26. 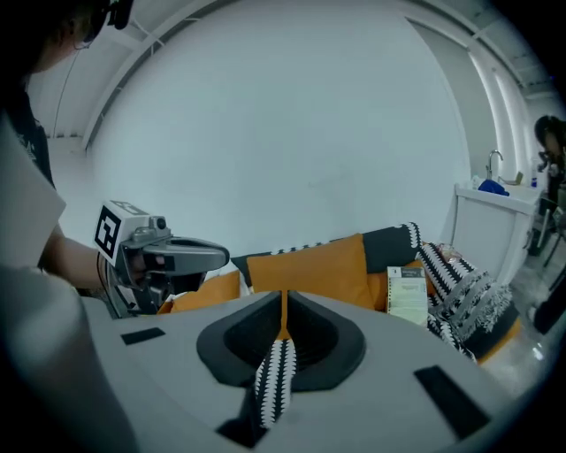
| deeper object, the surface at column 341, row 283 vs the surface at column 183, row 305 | surface at column 183, row 305 |
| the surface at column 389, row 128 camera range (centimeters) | 45.7 |
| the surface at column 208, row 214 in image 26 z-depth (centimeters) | 68.4 |
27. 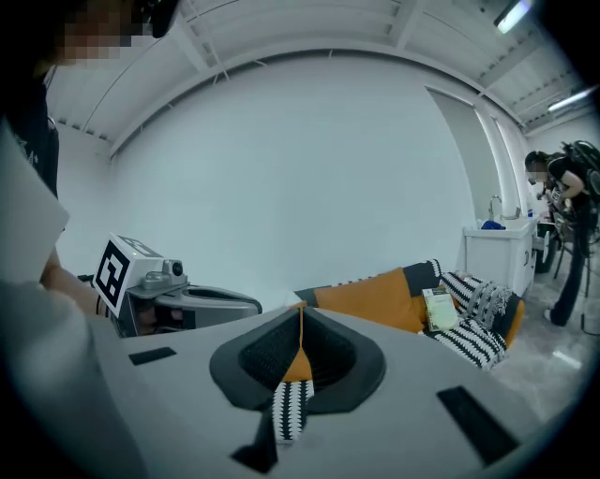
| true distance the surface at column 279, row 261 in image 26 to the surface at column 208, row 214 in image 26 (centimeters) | 47.2 |
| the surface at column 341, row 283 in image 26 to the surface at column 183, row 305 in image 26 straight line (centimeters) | 81.4 |
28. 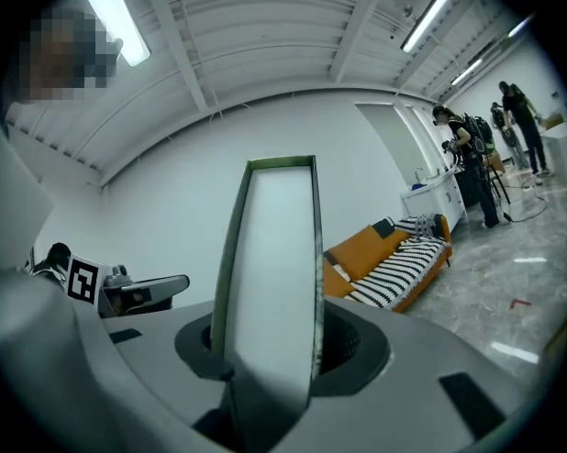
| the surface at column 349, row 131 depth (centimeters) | 156.9 |
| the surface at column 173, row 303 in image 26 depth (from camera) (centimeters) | 58.9 |
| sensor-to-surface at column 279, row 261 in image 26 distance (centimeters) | 57.1 |
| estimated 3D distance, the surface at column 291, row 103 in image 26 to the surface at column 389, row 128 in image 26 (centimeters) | 48.2 |
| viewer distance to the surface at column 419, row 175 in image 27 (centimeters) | 80.4 |
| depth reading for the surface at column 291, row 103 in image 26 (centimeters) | 48.5 |
